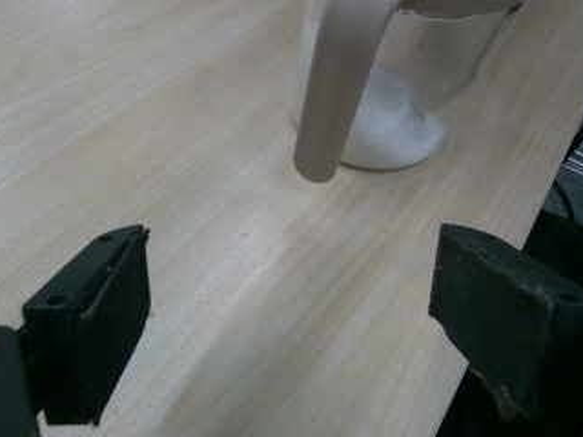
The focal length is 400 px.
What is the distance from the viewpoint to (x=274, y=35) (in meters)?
0.248

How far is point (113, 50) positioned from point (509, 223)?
0.228 meters

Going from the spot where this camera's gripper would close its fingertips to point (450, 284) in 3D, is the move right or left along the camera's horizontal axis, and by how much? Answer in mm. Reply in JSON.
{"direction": "right", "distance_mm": 36}

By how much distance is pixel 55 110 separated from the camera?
0.624 ft

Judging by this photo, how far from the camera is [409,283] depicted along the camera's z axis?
0.159m

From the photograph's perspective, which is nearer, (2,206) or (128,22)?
(2,206)

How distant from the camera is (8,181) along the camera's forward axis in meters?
0.163

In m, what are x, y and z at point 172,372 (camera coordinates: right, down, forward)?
(-0.040, 0.051, 0.128)

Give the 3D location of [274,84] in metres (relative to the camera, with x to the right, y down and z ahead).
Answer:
(-0.010, -0.075, 0.220)

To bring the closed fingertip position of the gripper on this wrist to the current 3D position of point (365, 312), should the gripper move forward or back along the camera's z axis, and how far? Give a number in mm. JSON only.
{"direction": "forward", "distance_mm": 36}

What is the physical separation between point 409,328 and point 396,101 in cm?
8.8

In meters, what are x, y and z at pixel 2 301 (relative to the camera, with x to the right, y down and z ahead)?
(-0.104, 0.030, 0.134)

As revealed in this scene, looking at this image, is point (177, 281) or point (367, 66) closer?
point (367, 66)

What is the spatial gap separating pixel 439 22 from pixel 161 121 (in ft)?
0.428

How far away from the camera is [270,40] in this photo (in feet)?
0.802

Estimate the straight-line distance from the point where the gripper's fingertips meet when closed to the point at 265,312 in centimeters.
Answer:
4.2

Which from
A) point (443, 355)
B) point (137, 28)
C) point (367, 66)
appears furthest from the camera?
point (137, 28)

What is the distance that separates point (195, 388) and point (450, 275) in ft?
0.283

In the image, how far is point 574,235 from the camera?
0.412 m

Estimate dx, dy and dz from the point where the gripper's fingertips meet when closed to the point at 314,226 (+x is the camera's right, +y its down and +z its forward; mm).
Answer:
(9, -4, 55)

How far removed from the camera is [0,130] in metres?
0.179

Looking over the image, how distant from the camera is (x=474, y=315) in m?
0.085

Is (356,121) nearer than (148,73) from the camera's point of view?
Yes

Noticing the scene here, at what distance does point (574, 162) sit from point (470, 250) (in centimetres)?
127.6

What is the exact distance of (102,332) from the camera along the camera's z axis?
0.224ft

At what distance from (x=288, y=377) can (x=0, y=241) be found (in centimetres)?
12.3

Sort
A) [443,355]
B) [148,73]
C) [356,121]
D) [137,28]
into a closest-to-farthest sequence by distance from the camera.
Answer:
1. [443,355]
2. [356,121]
3. [148,73]
4. [137,28]
